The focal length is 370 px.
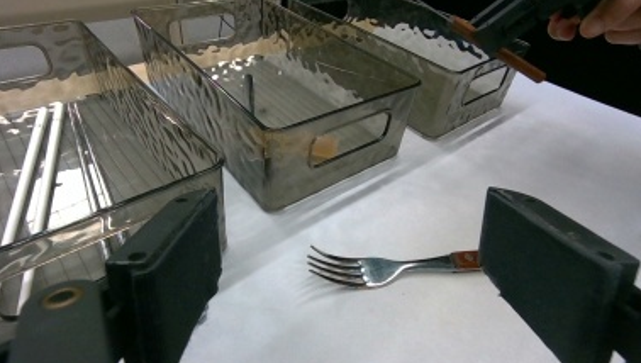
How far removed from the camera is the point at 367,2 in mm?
559

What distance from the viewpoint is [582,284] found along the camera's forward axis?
6.6 cm

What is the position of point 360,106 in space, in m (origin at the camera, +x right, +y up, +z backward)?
(0.029, 0.055, -0.267)

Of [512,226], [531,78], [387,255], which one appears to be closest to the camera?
[512,226]

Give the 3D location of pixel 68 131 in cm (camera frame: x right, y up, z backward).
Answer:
(-22.6, 4.5, -33.0)

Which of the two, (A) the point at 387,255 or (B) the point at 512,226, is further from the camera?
(A) the point at 387,255

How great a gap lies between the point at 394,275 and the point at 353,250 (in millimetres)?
33

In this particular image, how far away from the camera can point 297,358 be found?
0.20 metres

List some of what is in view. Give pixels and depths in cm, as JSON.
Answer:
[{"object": "fork", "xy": [370, 267], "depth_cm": 25.1}]

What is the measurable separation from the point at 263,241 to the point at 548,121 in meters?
0.38

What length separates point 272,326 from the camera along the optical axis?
0.21m

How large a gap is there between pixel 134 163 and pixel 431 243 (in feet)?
0.81

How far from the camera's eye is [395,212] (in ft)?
0.97

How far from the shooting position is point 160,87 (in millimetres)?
381

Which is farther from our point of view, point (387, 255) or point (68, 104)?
point (68, 104)

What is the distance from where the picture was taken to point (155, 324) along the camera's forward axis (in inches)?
2.55

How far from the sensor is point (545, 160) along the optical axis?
37.7 cm

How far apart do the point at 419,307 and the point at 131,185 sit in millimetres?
230
